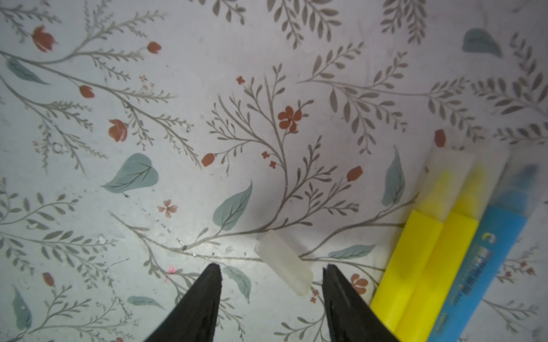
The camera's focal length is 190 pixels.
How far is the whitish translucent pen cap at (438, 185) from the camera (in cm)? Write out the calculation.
Actual size ≈ 3.9 cm
Opposite edges: (426, 214), (455, 150)
Apparent size = √((455 − 426)² + (214 − 150)²) = 70 px
Distance = focal length × actual size ÷ apparent size = 190 × 3.9 ÷ 70 = 10.6 cm
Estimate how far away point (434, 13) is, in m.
0.099
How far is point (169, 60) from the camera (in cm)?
10.3
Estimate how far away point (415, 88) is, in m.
0.105
